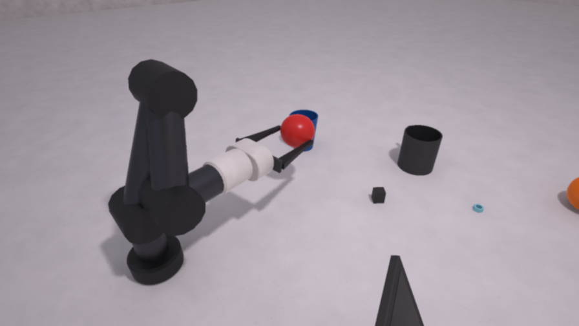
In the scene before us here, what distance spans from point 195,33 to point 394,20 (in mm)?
1369

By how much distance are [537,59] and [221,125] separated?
145.5 cm

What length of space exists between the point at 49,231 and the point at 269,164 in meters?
0.439

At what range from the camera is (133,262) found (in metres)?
0.479

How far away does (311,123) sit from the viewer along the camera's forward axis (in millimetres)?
601

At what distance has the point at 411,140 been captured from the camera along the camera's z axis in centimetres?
67.6

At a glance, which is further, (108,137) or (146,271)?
(108,137)

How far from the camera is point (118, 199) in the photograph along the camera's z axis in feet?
1.434

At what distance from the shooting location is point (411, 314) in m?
0.292

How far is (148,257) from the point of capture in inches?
18.54

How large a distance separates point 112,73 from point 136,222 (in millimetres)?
1165

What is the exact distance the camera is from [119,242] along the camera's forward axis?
558mm

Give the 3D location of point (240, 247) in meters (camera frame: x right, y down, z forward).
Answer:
(-0.086, 0.147, 0.545)

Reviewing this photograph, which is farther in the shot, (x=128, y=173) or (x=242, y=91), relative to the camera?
(x=242, y=91)

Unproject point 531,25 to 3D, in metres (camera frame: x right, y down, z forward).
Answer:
(1.551, -0.880, 2.009)

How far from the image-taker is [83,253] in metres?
0.539

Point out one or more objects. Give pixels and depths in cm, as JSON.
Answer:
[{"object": "block", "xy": [378, 195], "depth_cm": 62.0}, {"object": "mug", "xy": [419, 151], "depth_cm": 67.5}]

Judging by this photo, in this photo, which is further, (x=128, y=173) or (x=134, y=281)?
(x=134, y=281)
